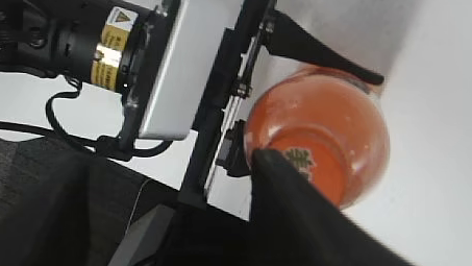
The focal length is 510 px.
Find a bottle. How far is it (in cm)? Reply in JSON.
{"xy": [313, 137], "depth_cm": 17.8}
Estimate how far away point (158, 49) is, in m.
0.23
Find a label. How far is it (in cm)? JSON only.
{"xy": [121, 21], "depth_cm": 30.7}
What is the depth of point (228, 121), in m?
0.32
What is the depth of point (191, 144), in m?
0.44
